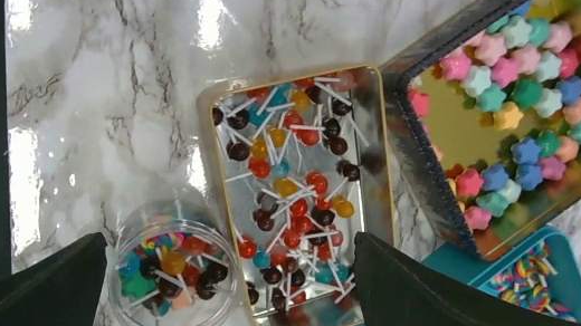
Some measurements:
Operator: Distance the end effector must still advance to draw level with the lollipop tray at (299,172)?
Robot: The lollipop tray at (299,172) is 15 centimetres ahead.
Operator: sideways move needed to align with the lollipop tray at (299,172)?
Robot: For the lollipop tray at (299,172): 5 centimetres to the right.
